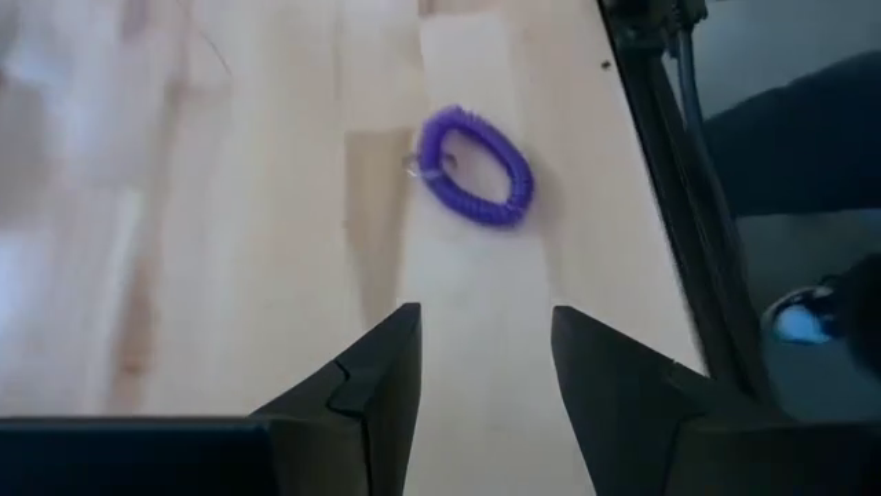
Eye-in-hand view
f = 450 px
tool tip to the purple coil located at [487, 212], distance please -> 0.081 metres
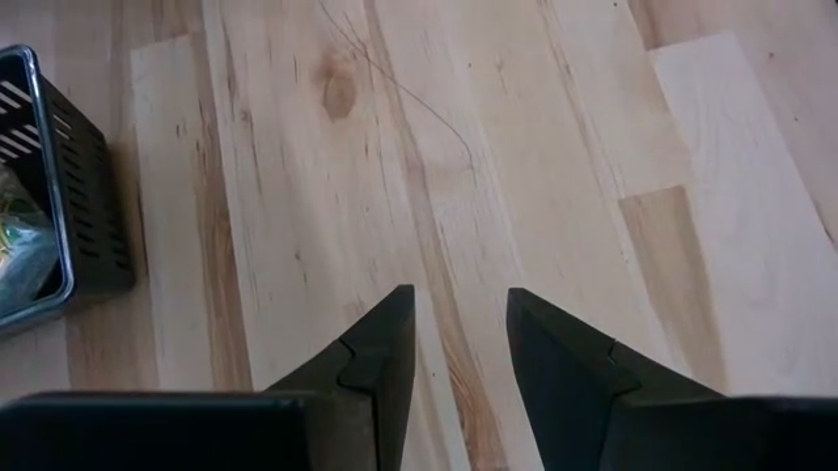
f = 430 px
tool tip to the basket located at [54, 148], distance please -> 0.176 metres
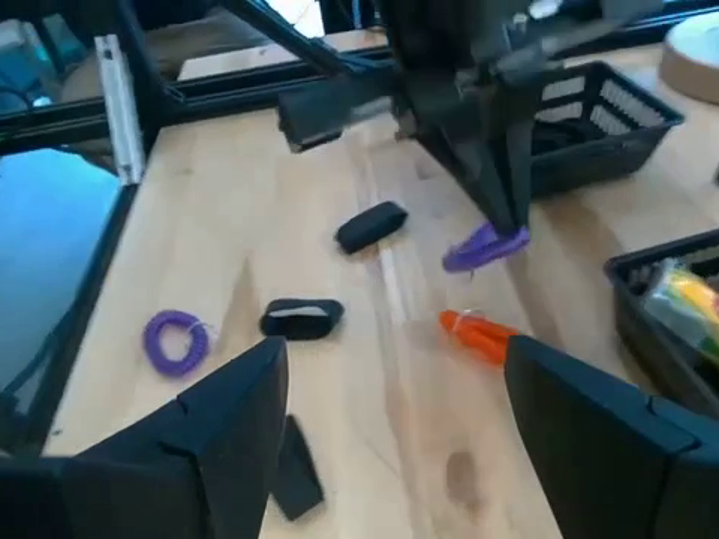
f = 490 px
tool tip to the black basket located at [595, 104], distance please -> 0.424 metres
